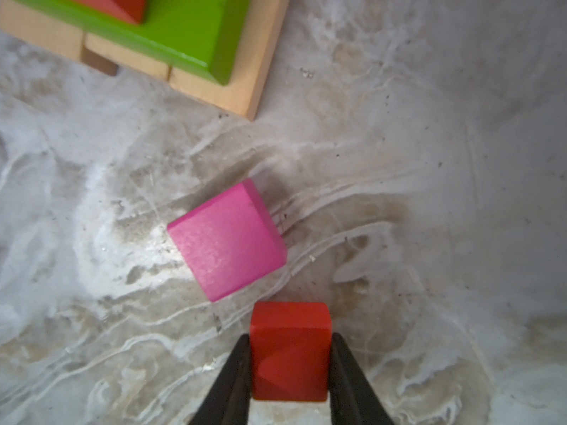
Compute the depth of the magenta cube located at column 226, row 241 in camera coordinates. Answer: about 80mm
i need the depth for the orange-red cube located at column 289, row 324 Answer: about 87mm
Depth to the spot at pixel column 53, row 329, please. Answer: about 106mm
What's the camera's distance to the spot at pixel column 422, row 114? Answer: about 83mm
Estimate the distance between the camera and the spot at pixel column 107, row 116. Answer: about 88mm
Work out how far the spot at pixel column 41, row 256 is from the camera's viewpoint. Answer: about 100mm
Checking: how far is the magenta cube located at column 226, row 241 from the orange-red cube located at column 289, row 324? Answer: about 36mm
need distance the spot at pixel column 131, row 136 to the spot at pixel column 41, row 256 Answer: about 61mm
